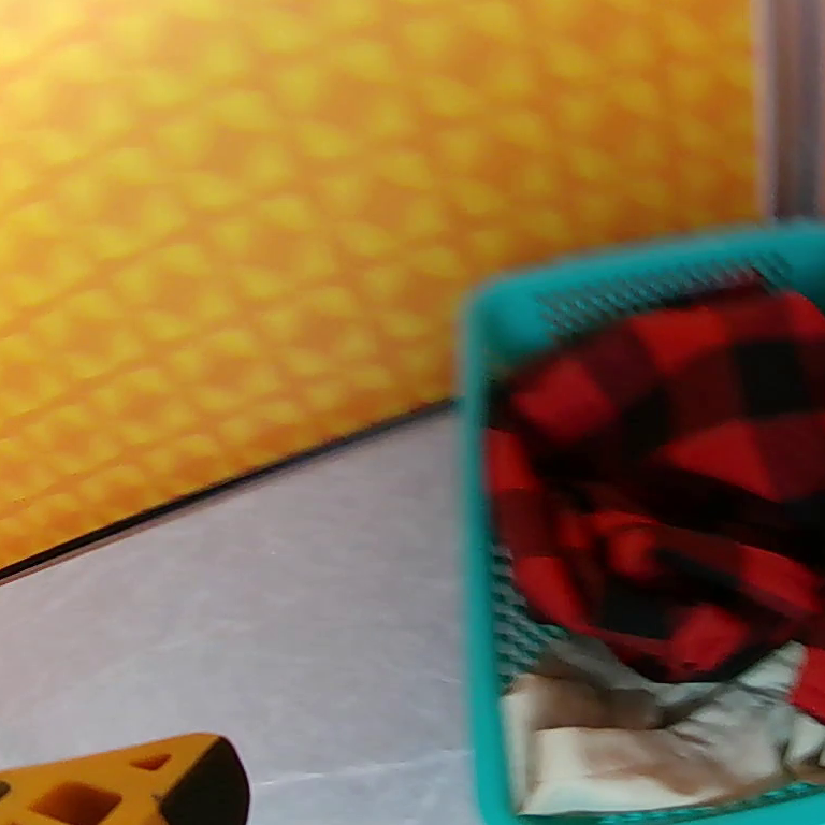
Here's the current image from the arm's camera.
The distance from the camera to the red-and-black check shirt at pixel (746, 481) is 306 mm.
The distance between the lens and the teal basket at pixel (475, 568) is 327 mm.
Measured at the fingertips, my distance to the cream garment at pixel (649, 738) is 213 mm.
Relative to my fingers, the red-and-black check shirt at pixel (746, 481) is on my right.
